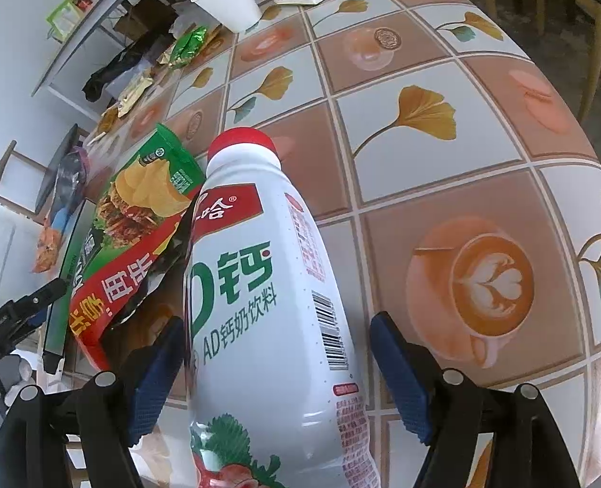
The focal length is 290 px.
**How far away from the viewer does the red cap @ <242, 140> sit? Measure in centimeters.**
14.1 cm

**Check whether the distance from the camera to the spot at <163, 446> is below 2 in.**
No

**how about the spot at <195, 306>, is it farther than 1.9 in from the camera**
Yes

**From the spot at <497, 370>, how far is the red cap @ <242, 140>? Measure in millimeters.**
159 mm

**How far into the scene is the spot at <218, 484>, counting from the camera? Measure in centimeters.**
6.3 cm

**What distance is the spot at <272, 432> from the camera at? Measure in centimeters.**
6.8 cm

